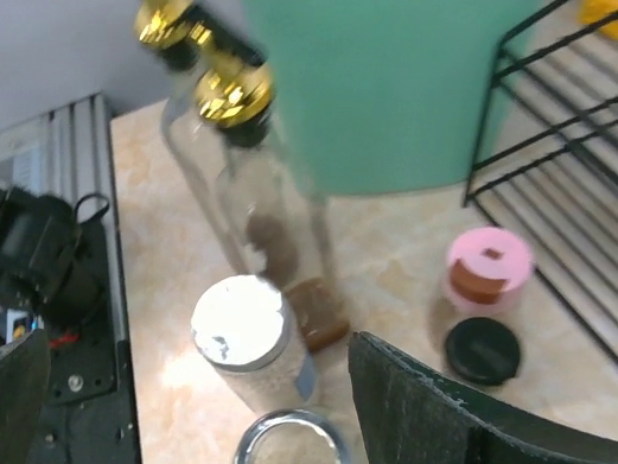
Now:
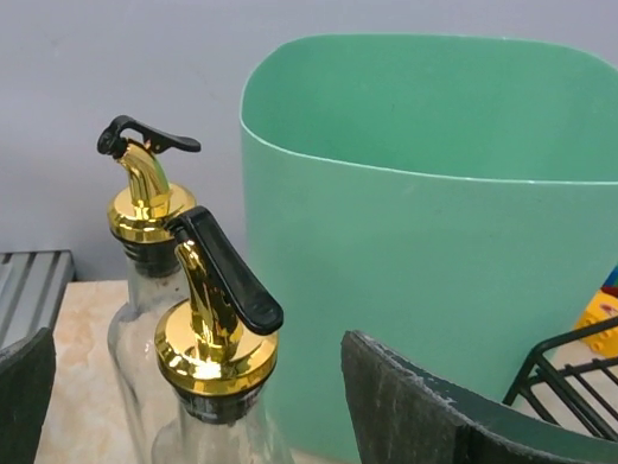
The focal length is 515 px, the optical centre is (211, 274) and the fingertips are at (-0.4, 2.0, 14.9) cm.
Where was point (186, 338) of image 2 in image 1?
[213, 95]
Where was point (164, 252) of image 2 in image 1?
[183, 50]
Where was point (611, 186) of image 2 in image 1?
out of view
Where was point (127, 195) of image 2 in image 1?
[143, 13]
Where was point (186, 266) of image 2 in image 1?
[199, 47]
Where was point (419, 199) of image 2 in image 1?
out of view
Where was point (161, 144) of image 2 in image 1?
out of view
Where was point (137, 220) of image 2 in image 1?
[156, 30]
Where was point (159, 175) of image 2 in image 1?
out of view
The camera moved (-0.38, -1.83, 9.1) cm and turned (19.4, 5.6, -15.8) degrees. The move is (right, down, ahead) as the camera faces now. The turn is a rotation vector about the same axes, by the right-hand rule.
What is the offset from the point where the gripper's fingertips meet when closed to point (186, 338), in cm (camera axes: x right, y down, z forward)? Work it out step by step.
Match in image 1: (213, 95)
Lens distortion: small
With the camera's turn undone = (213, 95) rotated by (-19.4, -5.6, 15.8) degrees = (187, 274)
Disparity in y = 274 − 338 = -64 px
Pixels from centre = 274 − 274 = 0 px
Depth = (focal length × move down − pixels from centre × move ahead) / disparity = (515 × (-1.83) − 0 × 9.1) / (-64) = (-942.45 − 0) / (-64) = -942.45 / (-64) = 14.7 cm
Right of the camera = (x − centre x) × depth / focal length = (186 − 211) × 14.7 / 515 = -0.7 cm
Down from the camera = (y − centre y) × depth / focal length = (338 − 274) × 14.7 / 515 = 1.8 cm
From the fingertips = (right, down, depth) − fingertips = (-0.7, 1.8, 14.7) − (-0.4, 2.0, 14.9) = (-0.3, -0.2, -0.2) cm
Between the fingers? yes
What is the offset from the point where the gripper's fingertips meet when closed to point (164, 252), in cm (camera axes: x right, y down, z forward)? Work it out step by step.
Match in image 1: (183, 50)
Lens distortion: small, but the parallax is too slight for a reliable depth
Depth ≈ 20.1 cm
Right of the camera = (x − centre x) × depth / focal length = (164 − 211) × 20.1 / 515 = -1.8 cm
Down from the camera = (y − centre y) × depth / focal length = (252 − 274) × 20.1 / 515 = -0.9 cm
From the fingertips = (right, down, depth) − fingertips = (-1.8, -0.9, 20.1) − (-0.4, 2.0, 14.9) = (-1.4, -2.9, 5.2) cm
Between the fingers? no
